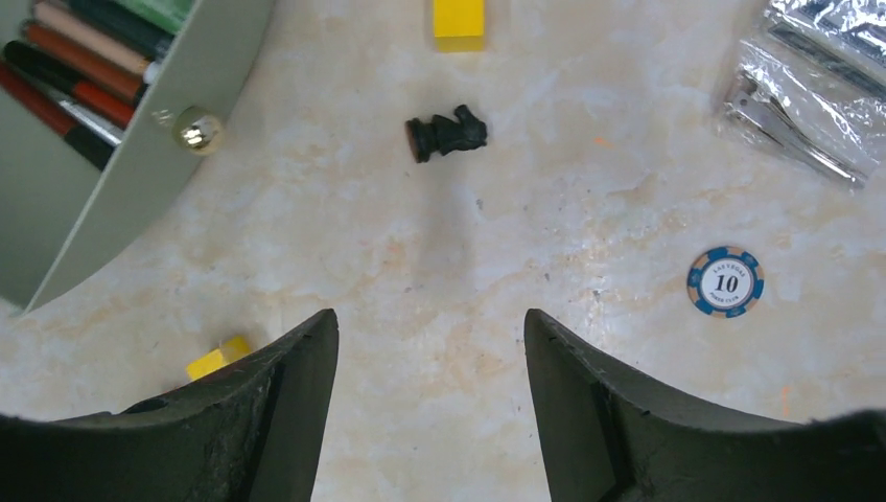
the yellow cube at <463, 42> along-axis distance ahead of gripper (millimeters)	152
lateral correction for the yellow cube at <463, 42>	right
